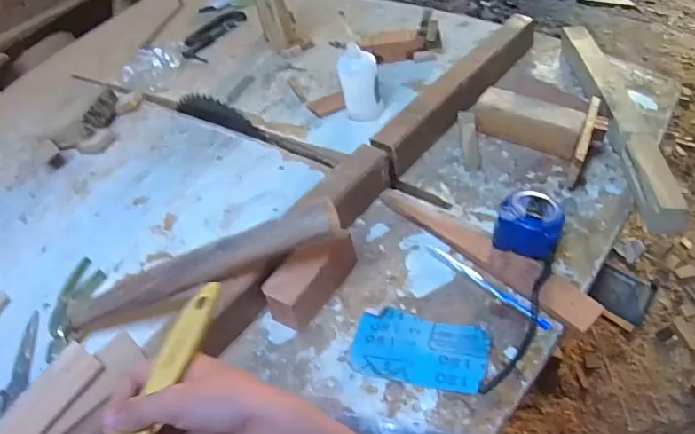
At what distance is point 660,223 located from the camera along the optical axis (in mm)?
486

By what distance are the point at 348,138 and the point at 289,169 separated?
3.48 inches

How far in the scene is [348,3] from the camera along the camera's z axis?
101.1cm

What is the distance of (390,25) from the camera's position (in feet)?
3.077

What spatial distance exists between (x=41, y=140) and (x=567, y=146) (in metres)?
0.786

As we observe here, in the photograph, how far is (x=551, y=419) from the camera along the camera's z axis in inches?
45.66

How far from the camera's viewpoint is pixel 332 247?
486mm

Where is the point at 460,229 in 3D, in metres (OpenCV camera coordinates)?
(0.113, 0.010, 0.541)

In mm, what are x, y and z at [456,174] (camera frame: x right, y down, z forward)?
(121, -50, 603)

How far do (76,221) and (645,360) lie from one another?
1309 millimetres

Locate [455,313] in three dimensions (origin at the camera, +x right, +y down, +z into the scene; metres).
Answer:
(0.096, 0.082, 0.467)

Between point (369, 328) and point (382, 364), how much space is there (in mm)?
38

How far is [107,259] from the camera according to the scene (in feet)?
1.931

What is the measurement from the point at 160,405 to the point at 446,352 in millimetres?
237

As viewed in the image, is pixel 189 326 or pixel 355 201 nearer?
pixel 189 326

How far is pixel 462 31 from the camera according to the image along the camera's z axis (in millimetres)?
884

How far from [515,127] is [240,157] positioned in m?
0.337

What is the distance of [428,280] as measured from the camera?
50.2 cm

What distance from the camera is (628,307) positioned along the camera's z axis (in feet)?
1.821
